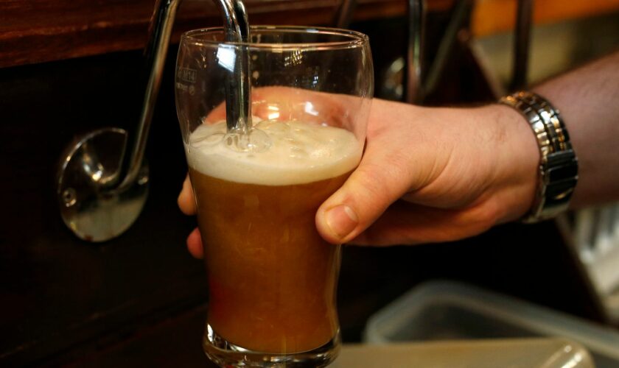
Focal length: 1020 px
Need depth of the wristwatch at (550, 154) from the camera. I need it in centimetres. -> 57.5 cm
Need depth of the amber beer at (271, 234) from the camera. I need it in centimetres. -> 44.3 cm
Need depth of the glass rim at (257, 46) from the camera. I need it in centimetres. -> 41.8 cm
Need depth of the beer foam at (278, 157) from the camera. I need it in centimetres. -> 42.7 cm
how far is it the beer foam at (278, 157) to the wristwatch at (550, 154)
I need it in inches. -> 8.3 in
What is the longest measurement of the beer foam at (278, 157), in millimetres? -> 74 mm
